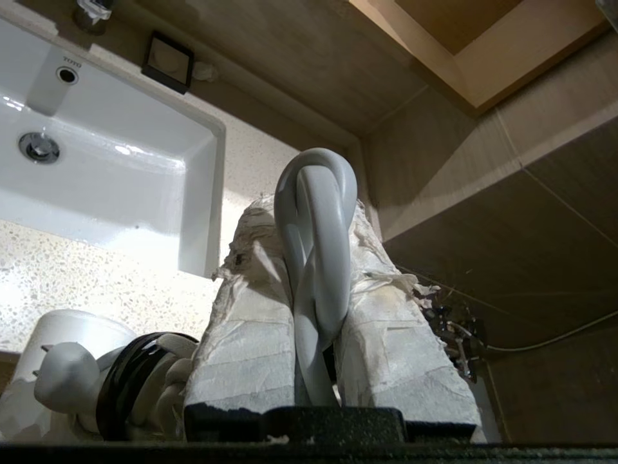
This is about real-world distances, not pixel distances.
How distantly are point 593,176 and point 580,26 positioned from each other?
208mm

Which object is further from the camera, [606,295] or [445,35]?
[606,295]

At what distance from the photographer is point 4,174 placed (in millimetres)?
568

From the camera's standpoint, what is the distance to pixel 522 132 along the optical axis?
62.8 cm

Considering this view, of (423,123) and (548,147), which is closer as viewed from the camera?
(548,147)

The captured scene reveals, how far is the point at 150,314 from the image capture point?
464mm

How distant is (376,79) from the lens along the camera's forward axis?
2.584 ft

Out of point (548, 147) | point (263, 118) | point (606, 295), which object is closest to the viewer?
point (548, 147)

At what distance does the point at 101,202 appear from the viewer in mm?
650

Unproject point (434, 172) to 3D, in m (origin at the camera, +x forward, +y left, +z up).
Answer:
(0.732, -0.213, 0.102)

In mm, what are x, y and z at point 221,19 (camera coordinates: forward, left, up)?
(668, 145, 351)

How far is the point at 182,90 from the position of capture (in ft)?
2.169

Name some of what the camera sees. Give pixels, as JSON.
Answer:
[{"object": "small white hair dryer", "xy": [64, 327]}]

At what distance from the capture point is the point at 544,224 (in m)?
0.738

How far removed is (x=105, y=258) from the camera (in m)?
0.456

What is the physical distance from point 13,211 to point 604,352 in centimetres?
145.6

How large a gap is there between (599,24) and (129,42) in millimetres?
673

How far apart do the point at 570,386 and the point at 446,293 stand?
2.020ft
